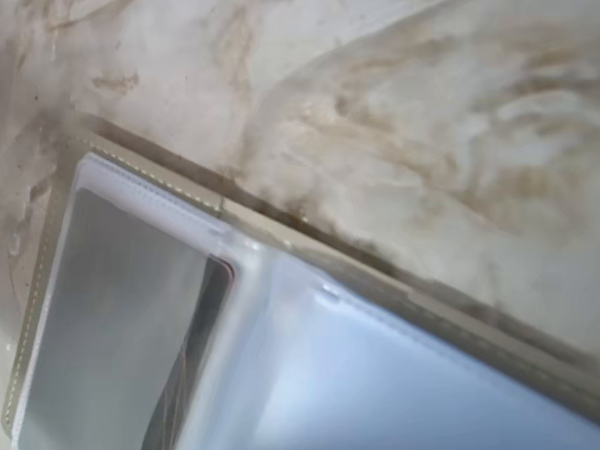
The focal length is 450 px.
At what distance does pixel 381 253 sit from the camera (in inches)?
3.77

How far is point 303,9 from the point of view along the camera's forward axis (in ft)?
0.338

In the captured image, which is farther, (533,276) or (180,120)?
(180,120)

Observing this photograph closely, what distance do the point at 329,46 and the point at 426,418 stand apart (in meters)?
0.071

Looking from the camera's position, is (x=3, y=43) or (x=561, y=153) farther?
(x=3, y=43)

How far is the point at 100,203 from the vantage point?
0.120m

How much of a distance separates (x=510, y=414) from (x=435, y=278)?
0.024m

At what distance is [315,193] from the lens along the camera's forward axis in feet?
0.332

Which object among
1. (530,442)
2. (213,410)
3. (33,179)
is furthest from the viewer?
(33,179)

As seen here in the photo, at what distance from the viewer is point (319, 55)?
0.333 ft

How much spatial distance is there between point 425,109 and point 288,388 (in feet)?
0.191

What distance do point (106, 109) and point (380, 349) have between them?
0.314 ft

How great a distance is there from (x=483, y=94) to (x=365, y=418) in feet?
0.194

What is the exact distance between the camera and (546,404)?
0.270ft

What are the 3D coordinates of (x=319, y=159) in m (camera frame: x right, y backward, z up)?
(0.003, -0.101, 0.013)

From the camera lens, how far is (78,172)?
0.125 m

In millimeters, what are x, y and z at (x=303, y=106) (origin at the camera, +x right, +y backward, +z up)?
(-1, -103, 24)

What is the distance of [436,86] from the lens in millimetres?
93

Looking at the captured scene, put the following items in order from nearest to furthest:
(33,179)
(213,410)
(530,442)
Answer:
1. (530,442)
2. (213,410)
3. (33,179)

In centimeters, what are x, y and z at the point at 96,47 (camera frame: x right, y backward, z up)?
(-6.0, -12.7, 4.9)

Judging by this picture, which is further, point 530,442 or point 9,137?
point 9,137

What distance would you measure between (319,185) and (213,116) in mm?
32

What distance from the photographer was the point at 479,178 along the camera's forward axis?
0.090 metres
